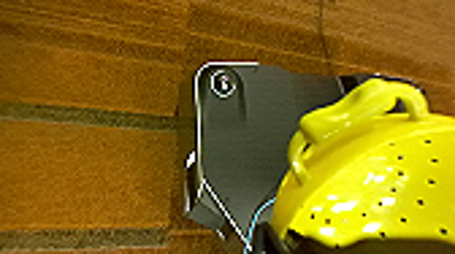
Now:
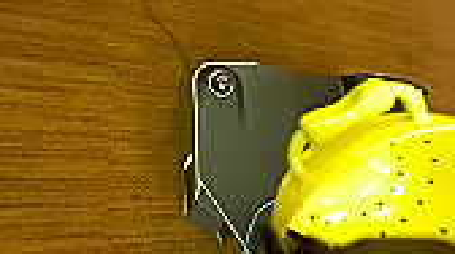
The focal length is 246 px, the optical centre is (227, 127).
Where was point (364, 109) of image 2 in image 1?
moved
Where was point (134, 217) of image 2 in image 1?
[138, 150]
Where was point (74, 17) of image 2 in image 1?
out of view
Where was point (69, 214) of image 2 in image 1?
[77, 141]
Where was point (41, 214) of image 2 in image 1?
[51, 139]
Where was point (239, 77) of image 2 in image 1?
on the gripper
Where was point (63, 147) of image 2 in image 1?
[74, 79]
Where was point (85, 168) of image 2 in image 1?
[94, 101]
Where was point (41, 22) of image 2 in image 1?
out of view
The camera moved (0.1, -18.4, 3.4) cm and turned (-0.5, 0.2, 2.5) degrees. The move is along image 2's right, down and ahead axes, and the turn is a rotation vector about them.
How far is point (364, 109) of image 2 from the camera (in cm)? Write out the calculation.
Same point in image 1: it moved, so can't triangulate
Depth: about 14.0 cm
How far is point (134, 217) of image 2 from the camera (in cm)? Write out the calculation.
Same point in image 1: (138, 150)
Lens distortion: small
Corrected for the turn = (138, 150) rotated by (0.5, -0.2, -2.5) degrees = (138, 152)
Shift in y = 152 - 217 = -65 px
Pixels from centre = 152 - 127 = 25 px
Depth = (focal length * move down - pixels from centre * move ahead) / shift = (246 * (-18.4) - 25 * 3.4) / (-65) = (-4526.4 - 85) / (-65) = -4611.4 / (-65) = 70.9 cm
